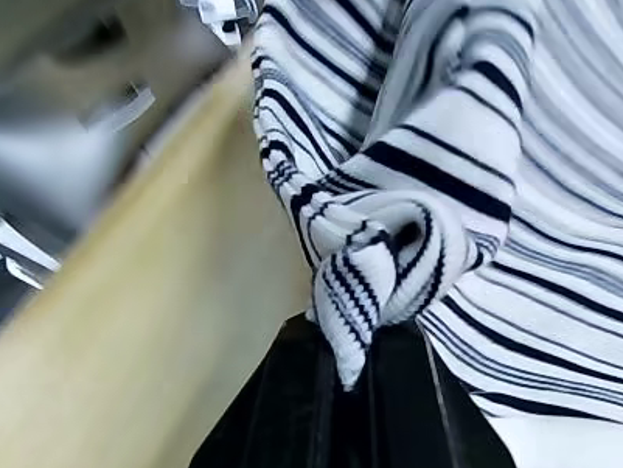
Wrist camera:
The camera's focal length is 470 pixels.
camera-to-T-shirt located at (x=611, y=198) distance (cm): 15.9
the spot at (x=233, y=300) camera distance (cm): 14.9
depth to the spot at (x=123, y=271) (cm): 15.5
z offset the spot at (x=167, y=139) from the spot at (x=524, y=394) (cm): 6.1
